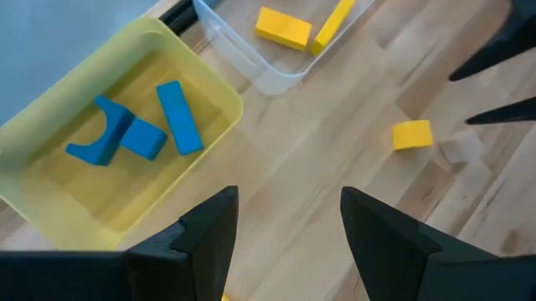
Input: Supposing the image were spun a quarter turn four times, would the small blue cube at (144, 139) lie to the left or right of the small yellow wooden cube at (412, 132)?
[a] left
[b] right
Output: [a] left
Input: In a swap of the small yellow wooden cube at (412, 132) and the blue block at (177, 113), is the small yellow wooden cube at (412, 132)'s trip across the image toward the right or left?
[a] right
[b] left
Output: [b] left
